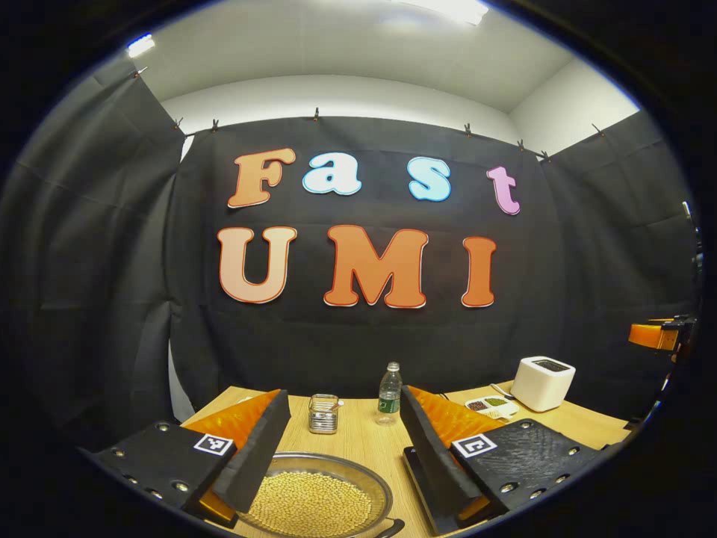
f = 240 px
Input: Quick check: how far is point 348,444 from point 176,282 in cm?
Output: 89.5
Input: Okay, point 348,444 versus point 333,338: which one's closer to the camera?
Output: point 348,444
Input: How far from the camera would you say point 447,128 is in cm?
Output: 87.7
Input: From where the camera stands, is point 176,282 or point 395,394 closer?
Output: point 395,394
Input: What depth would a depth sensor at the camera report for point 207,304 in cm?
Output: 81.3
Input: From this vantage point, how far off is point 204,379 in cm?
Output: 76.5
